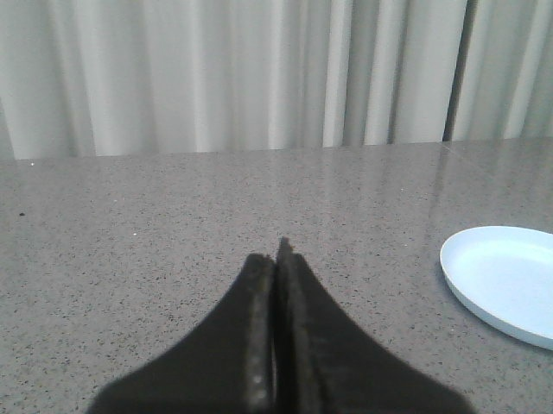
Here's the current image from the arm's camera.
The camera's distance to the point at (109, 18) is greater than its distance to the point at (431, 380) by 60.3 cm.
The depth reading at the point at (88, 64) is 68.5 cm.
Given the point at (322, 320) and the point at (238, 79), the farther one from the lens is the point at (238, 79).
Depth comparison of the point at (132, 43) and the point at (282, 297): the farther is the point at (132, 43).
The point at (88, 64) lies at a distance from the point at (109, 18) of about 8.0 cm.
